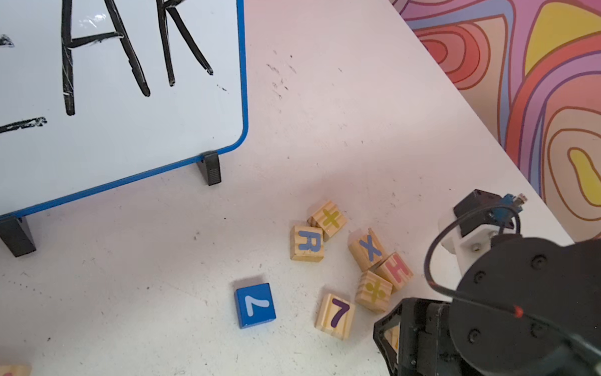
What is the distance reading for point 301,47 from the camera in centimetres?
47.8

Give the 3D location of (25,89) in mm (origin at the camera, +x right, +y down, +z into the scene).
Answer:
(-169, -56, 221)

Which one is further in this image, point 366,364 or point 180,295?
point 366,364

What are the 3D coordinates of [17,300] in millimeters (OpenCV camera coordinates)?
(-200, 75, 242)

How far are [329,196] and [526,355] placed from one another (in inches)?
10.58

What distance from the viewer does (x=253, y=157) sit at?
0.367m

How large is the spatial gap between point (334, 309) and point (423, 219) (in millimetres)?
176

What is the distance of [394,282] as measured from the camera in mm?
336

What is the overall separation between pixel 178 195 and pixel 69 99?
0.110 metres

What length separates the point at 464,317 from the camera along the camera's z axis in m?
0.150

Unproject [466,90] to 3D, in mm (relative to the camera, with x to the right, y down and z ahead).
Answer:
(311, -168, 629)

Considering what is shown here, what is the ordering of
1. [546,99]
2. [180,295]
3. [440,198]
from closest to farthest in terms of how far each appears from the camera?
[180,295] → [440,198] → [546,99]

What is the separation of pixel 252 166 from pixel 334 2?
13.28 inches

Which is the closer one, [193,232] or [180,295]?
[180,295]

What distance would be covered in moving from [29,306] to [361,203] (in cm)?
30.8

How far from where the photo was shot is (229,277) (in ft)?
0.979

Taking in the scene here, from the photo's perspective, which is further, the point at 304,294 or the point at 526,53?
the point at 526,53

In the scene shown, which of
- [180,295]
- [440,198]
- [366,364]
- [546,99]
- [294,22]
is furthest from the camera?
[546,99]

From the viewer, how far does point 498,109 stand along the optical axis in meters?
0.594

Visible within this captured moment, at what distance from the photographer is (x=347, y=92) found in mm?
469

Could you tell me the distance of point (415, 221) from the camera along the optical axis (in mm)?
404

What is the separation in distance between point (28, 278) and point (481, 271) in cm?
30.3

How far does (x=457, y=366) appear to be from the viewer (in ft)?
0.691
